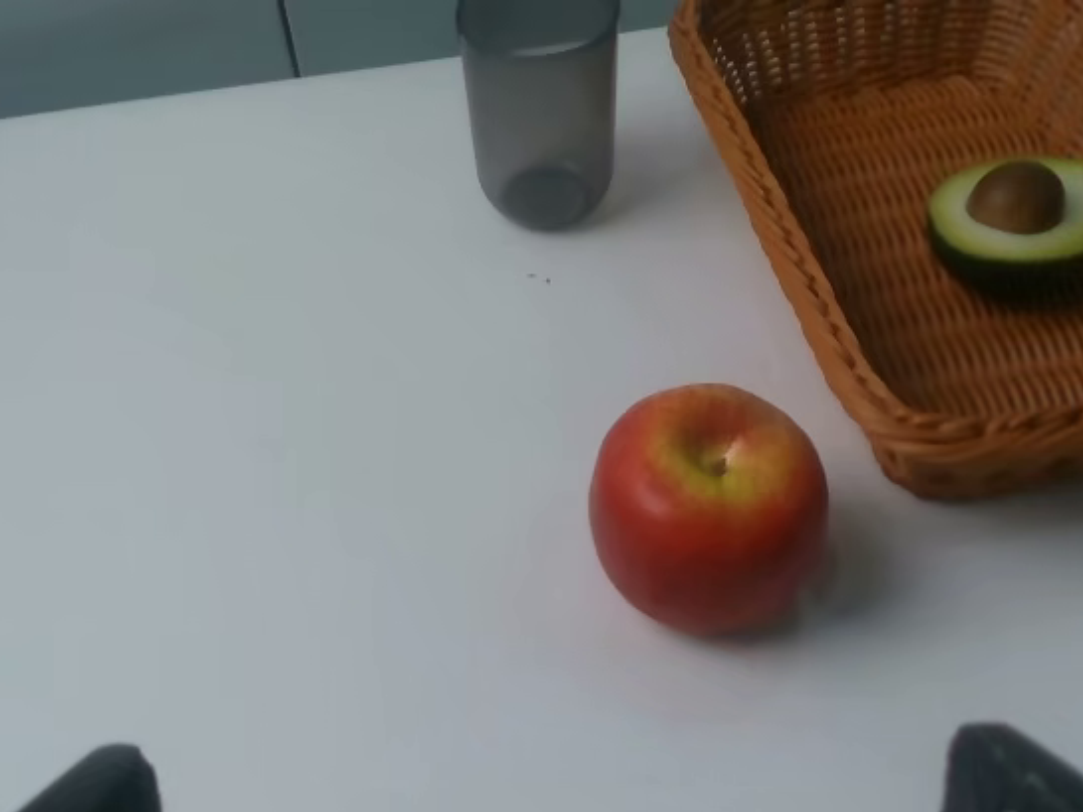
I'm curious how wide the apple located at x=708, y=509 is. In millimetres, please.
About 80 millimetres.
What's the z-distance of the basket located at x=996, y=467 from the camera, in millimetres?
About 421 millimetres.
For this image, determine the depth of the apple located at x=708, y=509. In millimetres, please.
About 390 millimetres.
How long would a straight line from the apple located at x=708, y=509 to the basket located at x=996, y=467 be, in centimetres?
About 11.0 centimetres.
